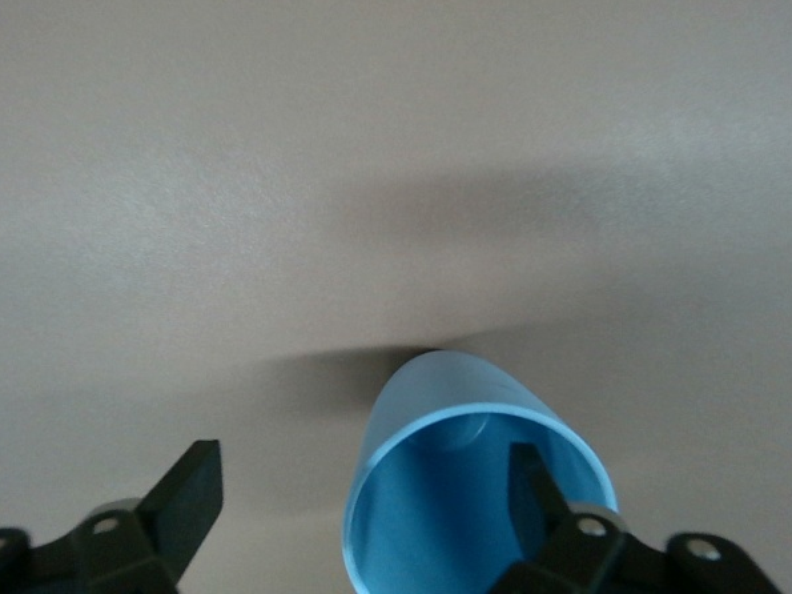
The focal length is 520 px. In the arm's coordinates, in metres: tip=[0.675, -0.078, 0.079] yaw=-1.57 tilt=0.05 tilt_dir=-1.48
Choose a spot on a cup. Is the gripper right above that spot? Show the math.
Cup: at (426, 524)
Where the gripper would land: (364, 475)
Offset right in the picture ~ 0.021 m
Offset up in the picture ~ -0.026 m
Picture right, in the arm's axes = (cos(yaw), sin(yaw)) = (cos(-1.57), sin(-1.57)) = (0.001, -1.000)
Picture up, in the arm's axes = (-sin(yaw), cos(yaw)) = (1.000, 0.001)
Move = offset right * picture right + offset up * picture up = 0.021 * (0.001, -1.000) + (-0.026) * (1.000, 0.001) = (-0.026, -0.021) m
Goal = tip + move = (0.675, -0.078) + (-0.026, -0.021) = (0.649, -0.099) m
Distance to move = sqrt((-0.026)**2 + (-0.021)**2) = 0.033 m
Lined up (within 0.02 m)? 0.033 >= 0.02, so no
